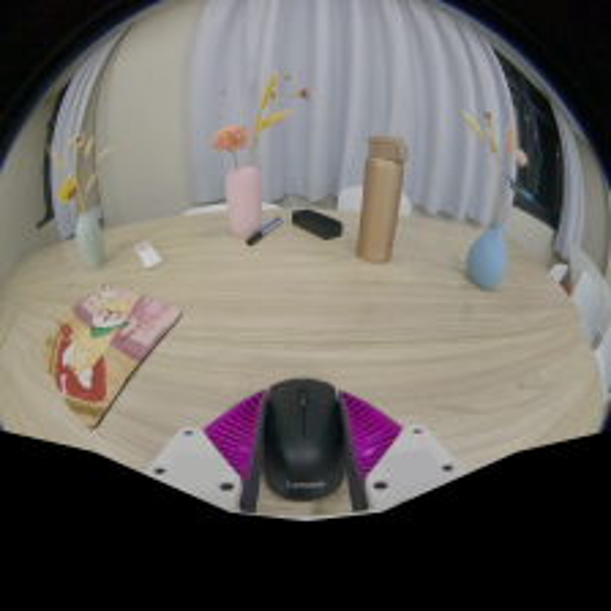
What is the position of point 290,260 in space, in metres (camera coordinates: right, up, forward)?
(-0.026, 0.074, 0.394)

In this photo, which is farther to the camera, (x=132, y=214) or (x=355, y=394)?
(x=132, y=214)

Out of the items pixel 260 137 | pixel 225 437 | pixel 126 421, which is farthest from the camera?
pixel 260 137

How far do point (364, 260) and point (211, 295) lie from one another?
25.8 centimetres

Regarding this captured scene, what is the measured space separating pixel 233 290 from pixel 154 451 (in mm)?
235

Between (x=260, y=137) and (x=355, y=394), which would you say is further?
(x=260, y=137)

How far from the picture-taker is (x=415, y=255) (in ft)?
1.442

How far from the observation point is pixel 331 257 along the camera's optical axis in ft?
1.334

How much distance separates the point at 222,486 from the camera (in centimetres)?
6.2

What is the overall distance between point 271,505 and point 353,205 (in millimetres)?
995

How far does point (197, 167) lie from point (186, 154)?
0.428ft

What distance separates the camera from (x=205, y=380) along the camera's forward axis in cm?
20.7

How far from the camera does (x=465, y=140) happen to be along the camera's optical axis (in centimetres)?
70.5

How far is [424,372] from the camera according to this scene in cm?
22.1

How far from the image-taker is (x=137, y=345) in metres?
0.228

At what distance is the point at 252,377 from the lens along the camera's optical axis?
8.44 inches

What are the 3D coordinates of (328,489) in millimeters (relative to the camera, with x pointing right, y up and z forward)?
(13, -103, 103)

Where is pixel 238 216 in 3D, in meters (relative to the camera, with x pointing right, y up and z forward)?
(-0.132, 0.172, 0.433)

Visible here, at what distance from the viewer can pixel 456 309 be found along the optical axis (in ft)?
1.004

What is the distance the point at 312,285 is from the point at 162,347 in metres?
0.217

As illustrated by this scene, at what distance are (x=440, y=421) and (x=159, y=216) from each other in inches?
52.57

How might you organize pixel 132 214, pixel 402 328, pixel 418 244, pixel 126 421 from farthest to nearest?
pixel 132 214
pixel 418 244
pixel 402 328
pixel 126 421

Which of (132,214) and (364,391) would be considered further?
(132,214)
